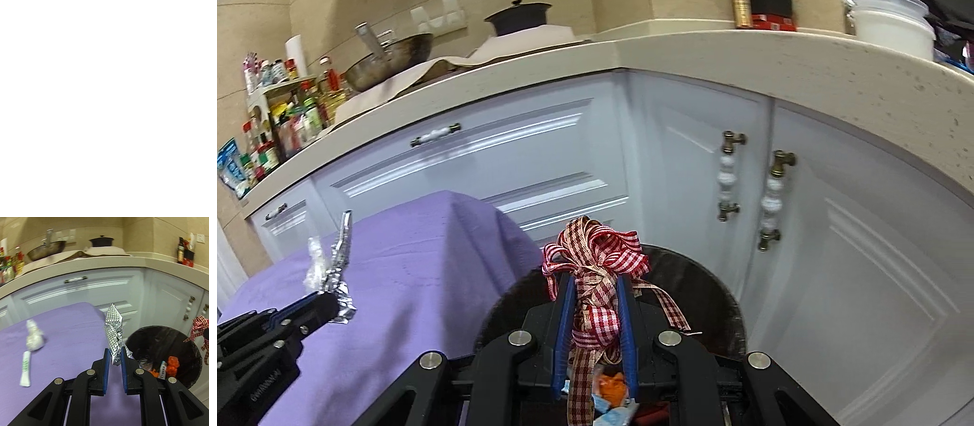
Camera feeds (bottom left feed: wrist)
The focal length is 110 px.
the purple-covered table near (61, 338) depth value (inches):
10.0
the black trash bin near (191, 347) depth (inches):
11.2
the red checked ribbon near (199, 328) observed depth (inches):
5.5
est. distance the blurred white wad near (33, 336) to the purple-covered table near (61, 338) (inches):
3.0
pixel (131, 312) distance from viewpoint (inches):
29.3
